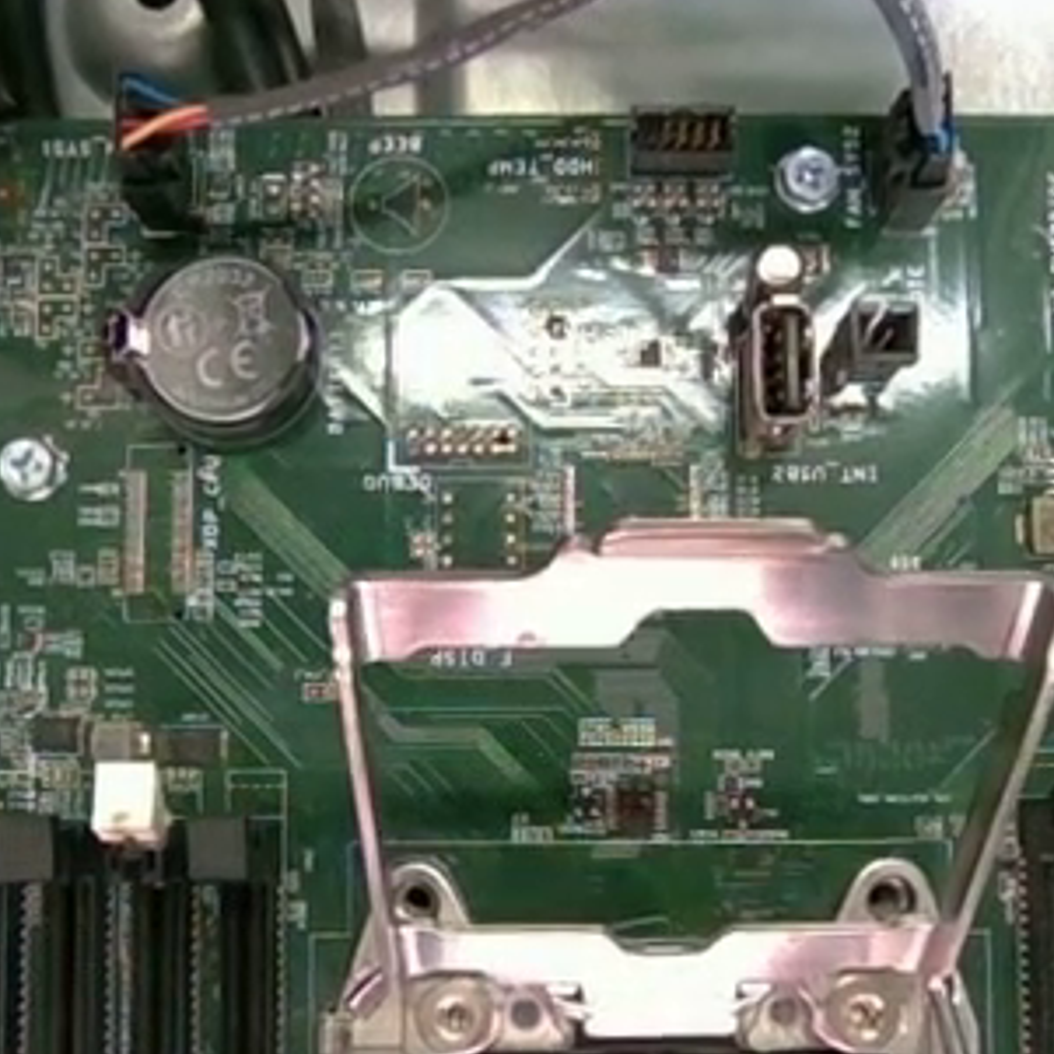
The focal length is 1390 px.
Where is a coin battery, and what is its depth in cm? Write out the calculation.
Location: (218, 351)
Edges: (151, 280), (300, 417)
Apparent size = sqrt((300 - 151)^2 + (417 - 280)^2) = 202 px
True size: about 2.4 cm
Distance from the camera = focal length * true size / apparent size = 1390 * 2.4 / 202 = 16.5 cm
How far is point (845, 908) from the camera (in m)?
0.164
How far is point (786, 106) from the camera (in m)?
0.184
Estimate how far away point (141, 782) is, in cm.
14.7
